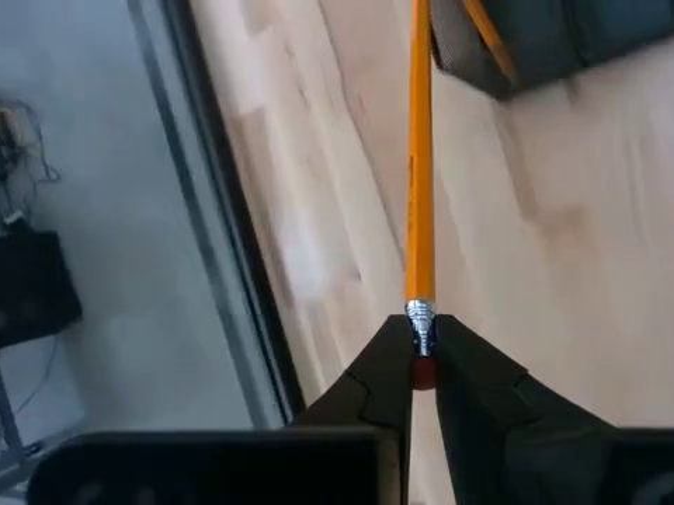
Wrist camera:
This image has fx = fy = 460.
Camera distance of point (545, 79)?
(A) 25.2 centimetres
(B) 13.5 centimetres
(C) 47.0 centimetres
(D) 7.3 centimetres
(A) 25.2 centimetres
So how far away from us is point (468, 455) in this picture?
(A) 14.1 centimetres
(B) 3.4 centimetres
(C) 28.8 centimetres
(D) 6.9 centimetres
(D) 6.9 centimetres
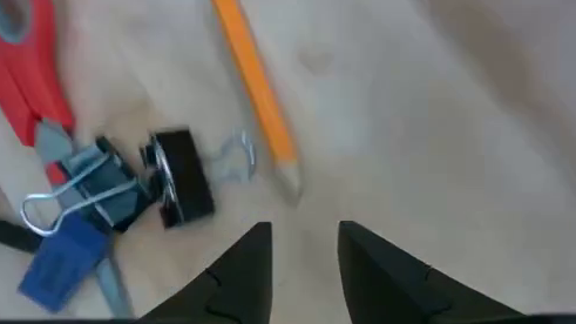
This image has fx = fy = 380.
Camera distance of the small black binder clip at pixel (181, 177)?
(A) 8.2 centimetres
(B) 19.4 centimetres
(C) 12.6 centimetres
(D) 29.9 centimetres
(C) 12.6 centimetres
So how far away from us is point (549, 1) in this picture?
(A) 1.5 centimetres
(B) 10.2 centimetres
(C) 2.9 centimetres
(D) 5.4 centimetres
(B) 10.2 centimetres
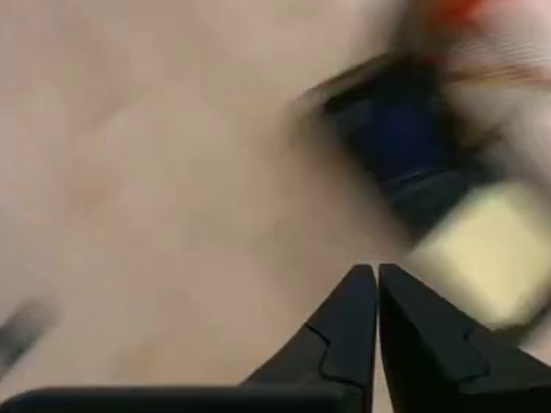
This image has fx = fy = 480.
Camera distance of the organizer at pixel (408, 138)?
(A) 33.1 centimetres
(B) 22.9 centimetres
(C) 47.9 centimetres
(A) 33.1 centimetres
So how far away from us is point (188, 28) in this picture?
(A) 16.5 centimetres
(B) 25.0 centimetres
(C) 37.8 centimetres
(C) 37.8 centimetres
